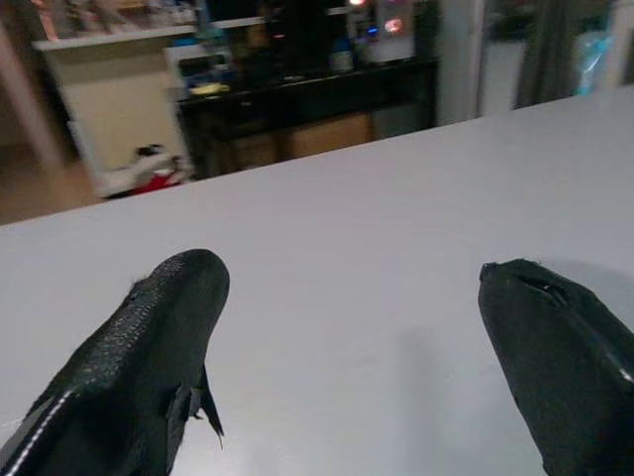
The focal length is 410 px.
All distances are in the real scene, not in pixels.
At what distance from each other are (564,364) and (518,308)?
0.02 meters

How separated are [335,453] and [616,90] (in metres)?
1.15

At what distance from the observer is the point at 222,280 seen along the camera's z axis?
10.2 cm

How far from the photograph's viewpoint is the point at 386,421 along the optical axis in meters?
0.24

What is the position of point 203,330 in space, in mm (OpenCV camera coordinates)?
(-25, 19, 85)

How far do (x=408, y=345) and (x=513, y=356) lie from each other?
0.22m

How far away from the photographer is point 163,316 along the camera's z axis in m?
0.07

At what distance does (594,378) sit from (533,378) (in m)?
0.02

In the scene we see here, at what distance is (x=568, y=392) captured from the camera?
0.07 metres

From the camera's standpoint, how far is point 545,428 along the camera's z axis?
0.08m

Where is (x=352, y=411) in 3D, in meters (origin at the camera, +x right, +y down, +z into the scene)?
(0.019, 0.107, 0.253)

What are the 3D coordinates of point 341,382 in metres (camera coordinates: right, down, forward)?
(0.014, 0.097, 0.275)

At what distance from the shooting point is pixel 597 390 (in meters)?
0.06

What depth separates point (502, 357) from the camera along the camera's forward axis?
0.09 meters

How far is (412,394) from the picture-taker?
0.26m

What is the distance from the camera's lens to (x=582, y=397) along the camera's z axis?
0.07 m
